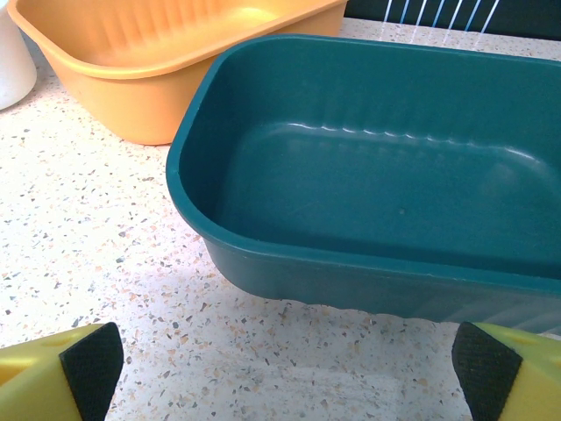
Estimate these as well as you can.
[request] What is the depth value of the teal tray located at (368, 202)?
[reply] The distance between the lens and the teal tray located at (368, 202) is 21.4cm.
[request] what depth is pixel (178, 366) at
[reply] Pixel (178, 366) appears at a camera distance of 15.3cm.
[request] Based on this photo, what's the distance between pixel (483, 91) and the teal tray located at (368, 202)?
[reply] Measured in 3D, the distance from pixel (483, 91) to the teal tray located at (368, 202) is 10.5cm.
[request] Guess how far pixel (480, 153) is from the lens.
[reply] Measured from the camera, pixel (480, 153) is 24.8cm away.
